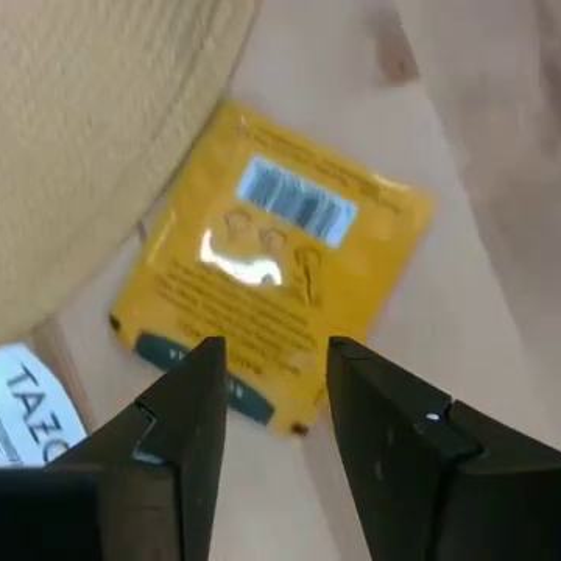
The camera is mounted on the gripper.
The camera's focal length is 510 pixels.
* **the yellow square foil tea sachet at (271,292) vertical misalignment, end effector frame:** up by 0.5 cm
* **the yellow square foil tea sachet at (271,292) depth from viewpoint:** 13.6 cm
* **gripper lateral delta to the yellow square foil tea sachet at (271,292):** left by 0.2 cm
